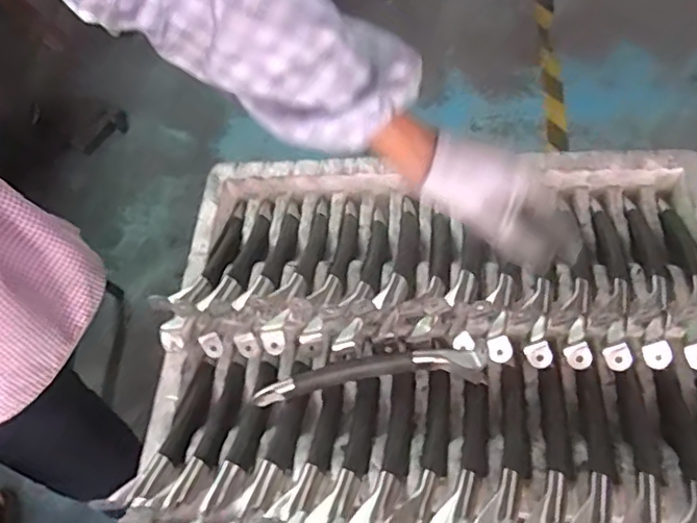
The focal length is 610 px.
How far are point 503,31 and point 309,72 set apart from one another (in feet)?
4.907

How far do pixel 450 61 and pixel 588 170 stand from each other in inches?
43.98

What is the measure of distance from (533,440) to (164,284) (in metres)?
1.019

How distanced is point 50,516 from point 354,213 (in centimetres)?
85.2

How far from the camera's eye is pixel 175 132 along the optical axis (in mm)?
1540

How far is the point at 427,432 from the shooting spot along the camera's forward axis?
555mm

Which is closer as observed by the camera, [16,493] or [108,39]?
[16,493]

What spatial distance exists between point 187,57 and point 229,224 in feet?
0.964

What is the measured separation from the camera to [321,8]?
1.368 ft

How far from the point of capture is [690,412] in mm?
540

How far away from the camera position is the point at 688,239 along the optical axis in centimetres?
61.4

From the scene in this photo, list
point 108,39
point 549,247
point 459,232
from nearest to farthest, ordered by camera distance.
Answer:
point 549,247 < point 459,232 < point 108,39

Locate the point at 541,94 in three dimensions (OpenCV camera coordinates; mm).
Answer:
(463, -402, 1460)

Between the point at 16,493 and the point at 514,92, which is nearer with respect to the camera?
the point at 16,493

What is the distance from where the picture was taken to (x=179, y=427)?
1.895ft

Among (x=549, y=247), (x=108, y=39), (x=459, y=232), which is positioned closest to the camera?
(x=549, y=247)

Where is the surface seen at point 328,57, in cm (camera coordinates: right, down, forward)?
(-1.3, -13.7, 40.8)

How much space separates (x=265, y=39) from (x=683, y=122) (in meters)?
1.249

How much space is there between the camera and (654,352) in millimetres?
541

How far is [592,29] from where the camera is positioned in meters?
1.655

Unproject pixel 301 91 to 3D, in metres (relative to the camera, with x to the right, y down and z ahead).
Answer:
(-0.033, -0.119, 0.425)

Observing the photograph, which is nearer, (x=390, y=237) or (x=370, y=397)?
(x=370, y=397)

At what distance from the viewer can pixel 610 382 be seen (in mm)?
558
